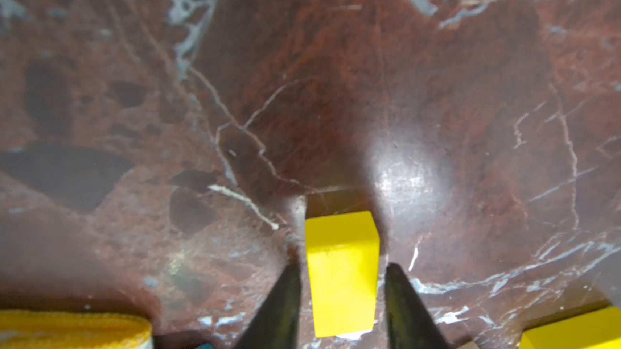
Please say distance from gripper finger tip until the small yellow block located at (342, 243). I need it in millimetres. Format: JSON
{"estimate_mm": 25}
